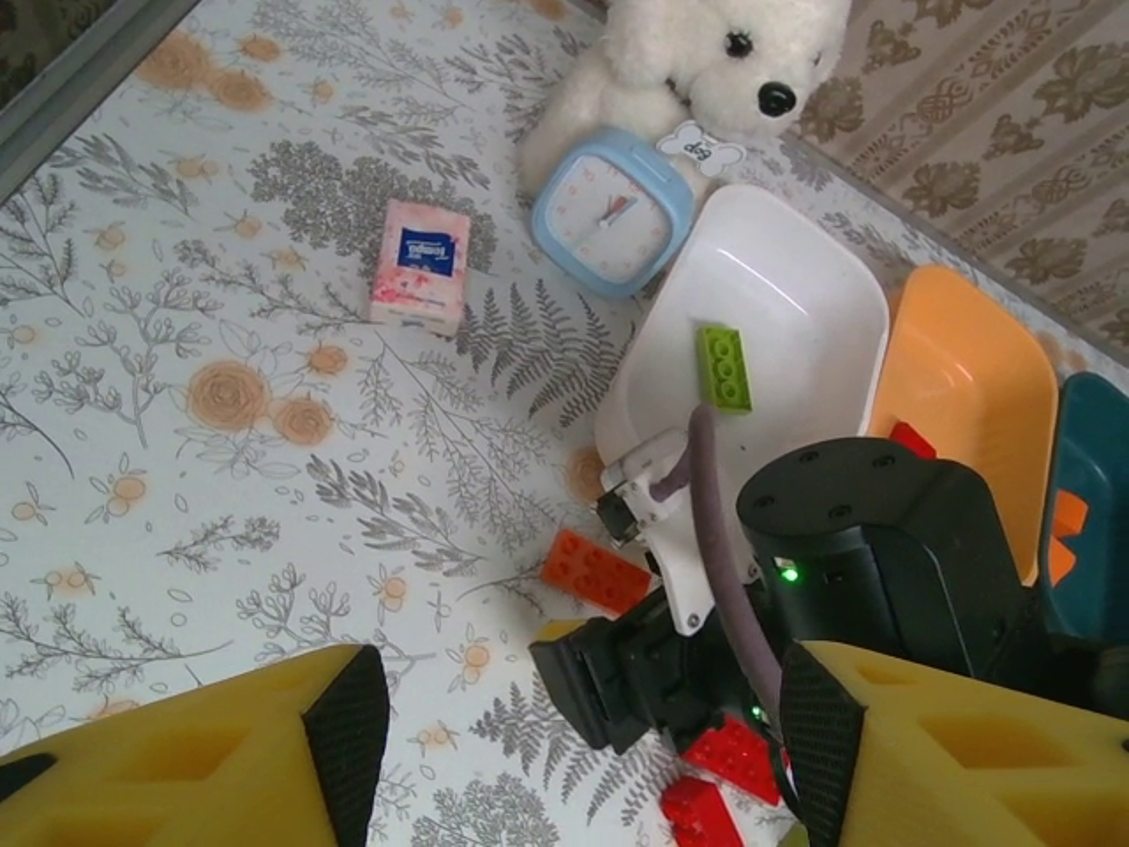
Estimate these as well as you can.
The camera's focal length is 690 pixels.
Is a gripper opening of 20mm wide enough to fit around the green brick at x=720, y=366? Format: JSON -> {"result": false}
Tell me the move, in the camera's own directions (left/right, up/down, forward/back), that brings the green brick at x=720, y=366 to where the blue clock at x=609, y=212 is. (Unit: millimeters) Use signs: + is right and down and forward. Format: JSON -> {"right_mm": -80, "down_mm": -93, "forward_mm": -46}
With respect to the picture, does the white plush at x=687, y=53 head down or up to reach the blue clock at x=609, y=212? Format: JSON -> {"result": "down"}
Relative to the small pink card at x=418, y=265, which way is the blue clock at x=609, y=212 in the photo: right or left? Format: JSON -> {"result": "right"}
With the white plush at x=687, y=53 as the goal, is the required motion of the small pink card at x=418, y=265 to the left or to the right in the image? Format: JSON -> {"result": "right"}
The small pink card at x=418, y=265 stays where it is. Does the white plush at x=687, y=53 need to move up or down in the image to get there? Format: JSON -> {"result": "down"}
